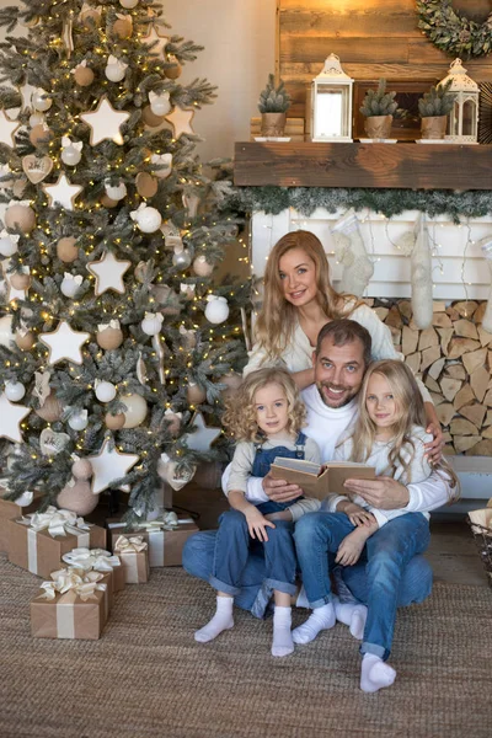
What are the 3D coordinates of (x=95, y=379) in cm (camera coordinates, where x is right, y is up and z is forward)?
(-51, -4, 309)

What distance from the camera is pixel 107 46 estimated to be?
3152 mm

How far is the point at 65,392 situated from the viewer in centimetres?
308

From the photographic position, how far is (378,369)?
105 inches

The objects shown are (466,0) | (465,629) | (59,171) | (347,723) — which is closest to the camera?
(347,723)

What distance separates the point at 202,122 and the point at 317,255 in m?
1.65

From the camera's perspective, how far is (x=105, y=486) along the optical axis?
3117mm

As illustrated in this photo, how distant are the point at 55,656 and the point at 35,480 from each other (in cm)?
89

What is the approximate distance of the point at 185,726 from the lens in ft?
6.93

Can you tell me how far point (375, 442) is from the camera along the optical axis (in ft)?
8.83

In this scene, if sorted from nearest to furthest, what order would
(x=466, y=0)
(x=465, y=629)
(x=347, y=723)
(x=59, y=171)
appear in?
(x=347, y=723)
(x=465, y=629)
(x=59, y=171)
(x=466, y=0)

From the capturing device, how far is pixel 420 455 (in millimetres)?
2668

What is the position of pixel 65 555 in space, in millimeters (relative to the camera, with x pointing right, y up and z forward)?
(-568, -588, 2889)

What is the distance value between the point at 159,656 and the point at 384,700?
2.02ft

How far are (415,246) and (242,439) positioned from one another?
117 centimetres

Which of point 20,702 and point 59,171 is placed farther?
point 59,171

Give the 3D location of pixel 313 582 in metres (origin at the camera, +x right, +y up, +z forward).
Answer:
(0.19, -0.60, 2.56)

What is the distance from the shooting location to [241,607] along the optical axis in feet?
9.13

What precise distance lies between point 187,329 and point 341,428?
805 mm

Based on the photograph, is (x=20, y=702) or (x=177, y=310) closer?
(x=20, y=702)

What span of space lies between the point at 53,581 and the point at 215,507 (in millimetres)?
1228

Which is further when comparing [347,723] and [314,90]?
[314,90]

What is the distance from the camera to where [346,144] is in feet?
11.3
